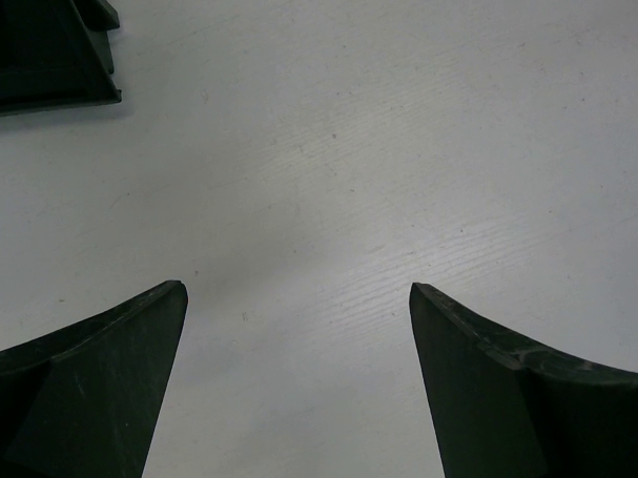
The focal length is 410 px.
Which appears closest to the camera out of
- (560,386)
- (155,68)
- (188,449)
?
(560,386)

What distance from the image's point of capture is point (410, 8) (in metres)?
0.277

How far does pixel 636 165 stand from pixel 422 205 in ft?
0.515

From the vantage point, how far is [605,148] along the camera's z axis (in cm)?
29.3

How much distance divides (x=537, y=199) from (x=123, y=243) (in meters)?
0.290

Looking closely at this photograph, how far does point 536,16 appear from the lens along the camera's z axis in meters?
0.283

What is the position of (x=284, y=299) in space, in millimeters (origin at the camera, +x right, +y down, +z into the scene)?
(-24, 43, 287)

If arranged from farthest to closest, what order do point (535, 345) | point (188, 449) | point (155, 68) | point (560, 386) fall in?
point (188, 449)
point (155, 68)
point (535, 345)
point (560, 386)

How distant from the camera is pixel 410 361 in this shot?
297 millimetres

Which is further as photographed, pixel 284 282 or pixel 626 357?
pixel 626 357

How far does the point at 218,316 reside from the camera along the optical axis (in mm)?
285

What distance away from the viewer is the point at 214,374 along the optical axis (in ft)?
0.947

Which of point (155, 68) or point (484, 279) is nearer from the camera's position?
point (155, 68)

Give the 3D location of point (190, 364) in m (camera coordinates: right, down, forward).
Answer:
(-0.090, 0.088, 0.287)

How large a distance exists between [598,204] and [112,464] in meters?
0.329

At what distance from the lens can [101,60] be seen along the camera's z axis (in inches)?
8.87

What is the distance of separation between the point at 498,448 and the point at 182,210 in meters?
0.244

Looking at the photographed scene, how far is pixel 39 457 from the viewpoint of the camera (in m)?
0.072

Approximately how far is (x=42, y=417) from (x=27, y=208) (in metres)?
0.252

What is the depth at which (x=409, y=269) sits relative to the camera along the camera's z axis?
291 mm

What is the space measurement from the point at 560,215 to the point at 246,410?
26.4cm

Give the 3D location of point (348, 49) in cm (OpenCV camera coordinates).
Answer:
(2.0, -12.6, 27.7)
